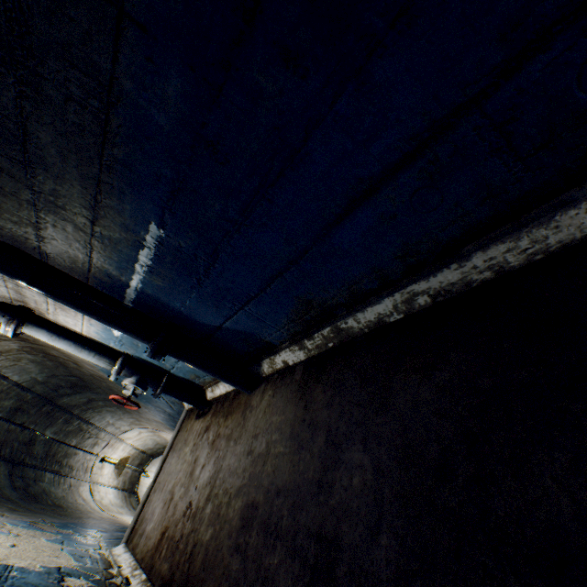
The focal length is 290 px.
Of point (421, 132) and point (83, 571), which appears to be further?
point (83, 571)

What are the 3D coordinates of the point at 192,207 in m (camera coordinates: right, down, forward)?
(-0.49, -0.41, 1.41)

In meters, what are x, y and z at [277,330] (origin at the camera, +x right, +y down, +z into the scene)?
(-0.11, 0.27, 2.10)

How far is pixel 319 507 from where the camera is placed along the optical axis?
1.33 metres

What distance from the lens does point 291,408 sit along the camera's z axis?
1.98m

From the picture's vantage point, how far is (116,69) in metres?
1.02

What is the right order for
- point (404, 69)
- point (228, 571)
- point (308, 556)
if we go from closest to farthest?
point (404, 69) → point (308, 556) → point (228, 571)

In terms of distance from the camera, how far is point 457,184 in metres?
1.03

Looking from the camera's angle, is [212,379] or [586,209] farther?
[212,379]

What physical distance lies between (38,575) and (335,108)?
3.31 meters

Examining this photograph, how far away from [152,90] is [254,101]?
1.25ft

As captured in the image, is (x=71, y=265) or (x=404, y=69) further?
(x=71, y=265)

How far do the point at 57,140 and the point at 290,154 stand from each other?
1077 millimetres

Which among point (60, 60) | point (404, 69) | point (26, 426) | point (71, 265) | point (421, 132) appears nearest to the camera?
point (404, 69)

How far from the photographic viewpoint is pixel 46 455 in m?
4.91

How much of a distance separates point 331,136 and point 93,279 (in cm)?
206

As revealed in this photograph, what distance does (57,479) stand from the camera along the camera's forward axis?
507cm

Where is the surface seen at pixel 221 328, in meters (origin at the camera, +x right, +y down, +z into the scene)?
(-0.56, 0.28, 2.29)

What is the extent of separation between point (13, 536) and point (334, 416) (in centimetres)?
334

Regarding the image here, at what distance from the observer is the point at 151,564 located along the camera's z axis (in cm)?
248

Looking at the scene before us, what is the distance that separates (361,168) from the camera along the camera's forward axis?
3.51ft

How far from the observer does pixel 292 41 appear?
0.84 m

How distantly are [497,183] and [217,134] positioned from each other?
1009mm
